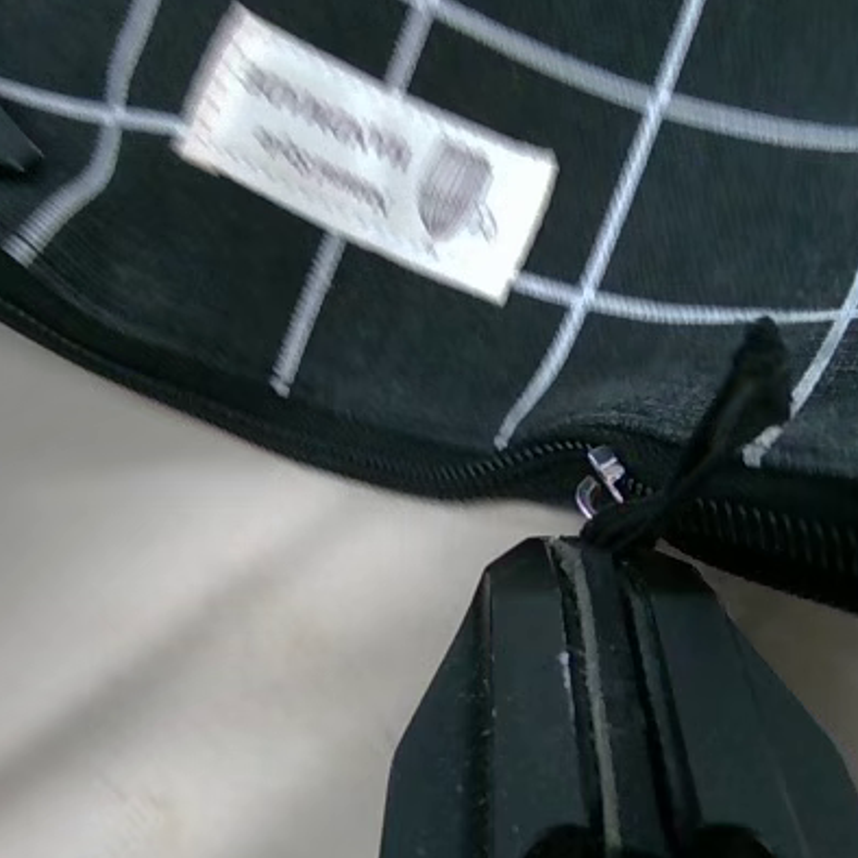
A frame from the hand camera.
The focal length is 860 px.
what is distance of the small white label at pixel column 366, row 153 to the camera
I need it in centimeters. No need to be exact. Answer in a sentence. The small white label at pixel column 366, row 153 lies at roughly 12 cm from the camera.
